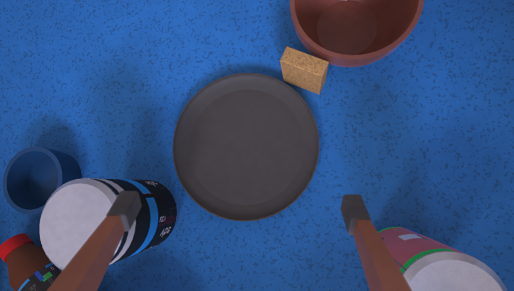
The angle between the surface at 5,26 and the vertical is 90°.
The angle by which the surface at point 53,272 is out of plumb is 23°.
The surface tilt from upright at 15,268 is 67°.
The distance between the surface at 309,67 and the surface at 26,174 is 0.346 m.
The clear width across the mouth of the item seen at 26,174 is 0.064 m.
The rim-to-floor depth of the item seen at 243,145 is 0.009 m.
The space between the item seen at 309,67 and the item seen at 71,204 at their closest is 0.176 m.
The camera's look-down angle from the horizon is 79°.
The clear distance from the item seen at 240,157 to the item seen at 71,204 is 0.017 m.
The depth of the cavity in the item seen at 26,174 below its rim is 0.026 m.
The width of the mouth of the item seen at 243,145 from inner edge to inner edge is 0.157 m.
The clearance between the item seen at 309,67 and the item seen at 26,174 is 0.258 m.
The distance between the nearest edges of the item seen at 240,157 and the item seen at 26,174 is 0.118 m.
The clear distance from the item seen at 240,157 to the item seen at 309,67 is 0.005 m.
